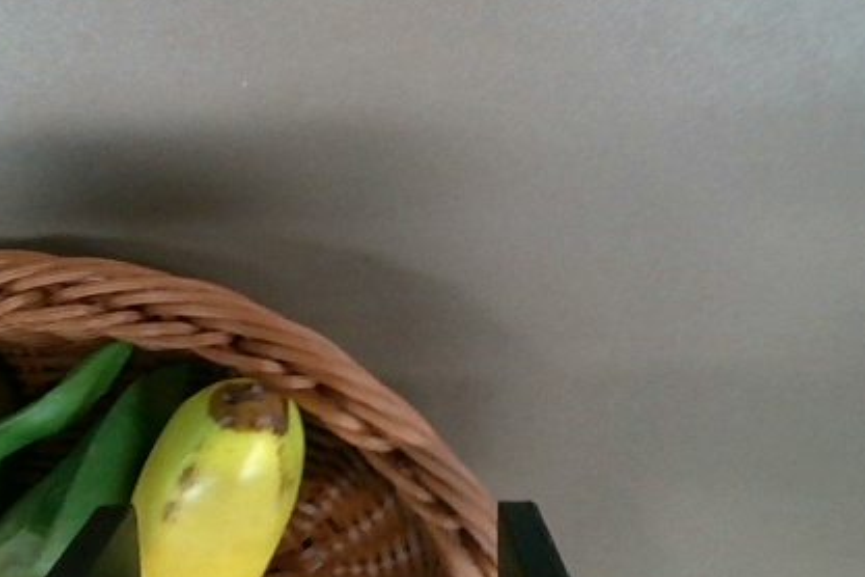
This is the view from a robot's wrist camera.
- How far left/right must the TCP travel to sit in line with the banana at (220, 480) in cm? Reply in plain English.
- Close to 2.0 cm left.
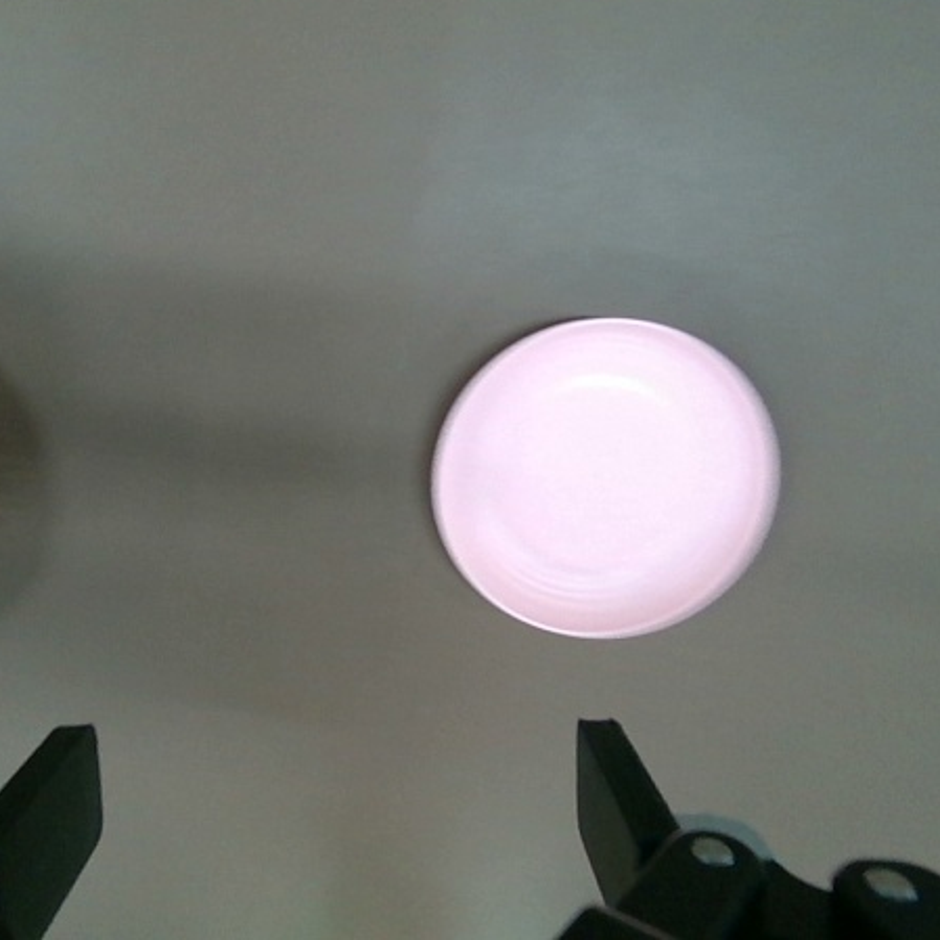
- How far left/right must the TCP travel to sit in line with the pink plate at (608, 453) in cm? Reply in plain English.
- Close to 14.5 cm right.
